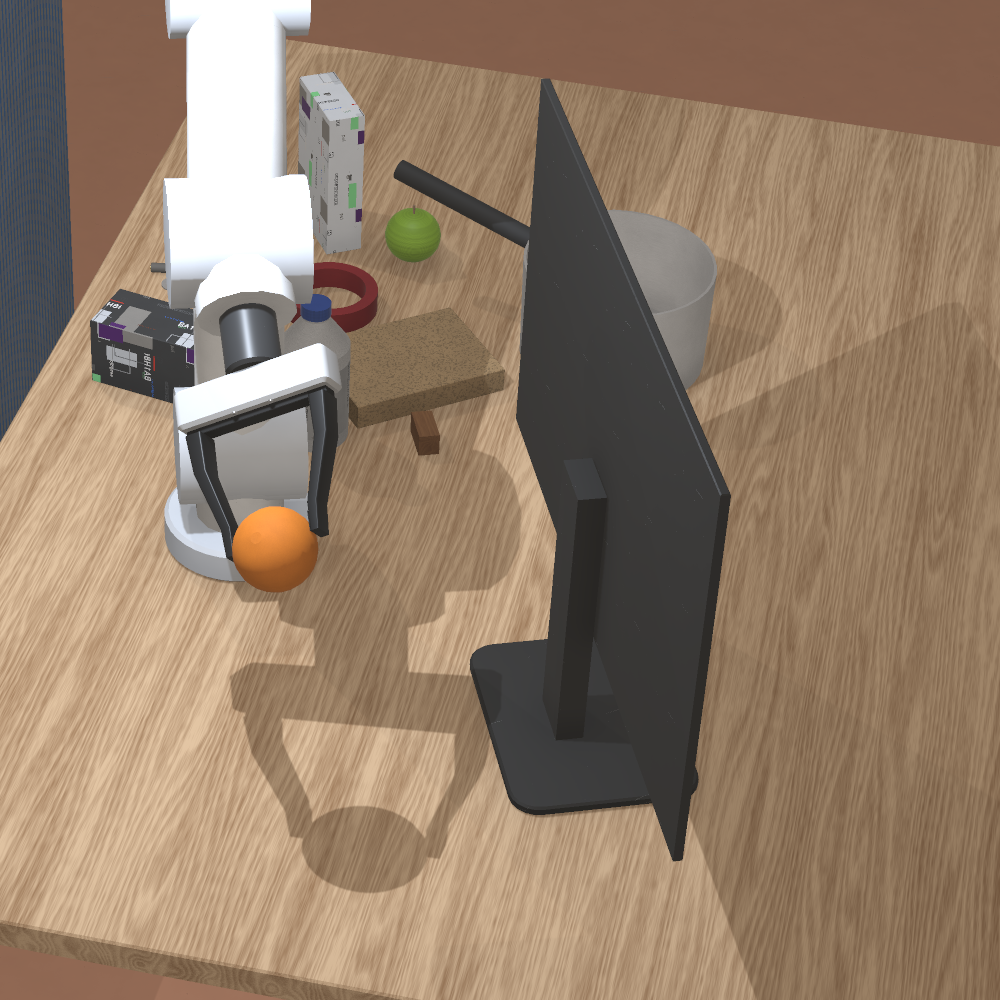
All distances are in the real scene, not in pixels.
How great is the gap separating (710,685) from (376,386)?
516mm

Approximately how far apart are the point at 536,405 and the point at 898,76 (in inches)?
103.68

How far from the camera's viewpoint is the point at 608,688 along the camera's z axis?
8.682 feet

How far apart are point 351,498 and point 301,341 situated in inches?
6.33

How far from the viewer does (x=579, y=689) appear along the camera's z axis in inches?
100.60

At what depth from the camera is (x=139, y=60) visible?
503.2cm

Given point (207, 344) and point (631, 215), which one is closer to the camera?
point (207, 344)

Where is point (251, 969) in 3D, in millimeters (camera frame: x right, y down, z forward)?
(-201, 380, 2368)

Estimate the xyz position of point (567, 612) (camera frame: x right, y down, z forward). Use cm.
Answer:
(5.8, 9.6, 249.7)

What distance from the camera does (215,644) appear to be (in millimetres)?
2678

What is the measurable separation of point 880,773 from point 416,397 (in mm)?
660

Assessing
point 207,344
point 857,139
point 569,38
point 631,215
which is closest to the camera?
point 207,344

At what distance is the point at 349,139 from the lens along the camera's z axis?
122.78 inches

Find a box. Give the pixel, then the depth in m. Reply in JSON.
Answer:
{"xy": [143, 345], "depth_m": 2.936}

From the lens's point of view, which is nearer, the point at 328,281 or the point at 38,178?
the point at 328,281

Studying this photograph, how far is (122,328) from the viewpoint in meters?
2.936

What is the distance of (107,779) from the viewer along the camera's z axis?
2.531 metres

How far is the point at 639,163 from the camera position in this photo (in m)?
3.387
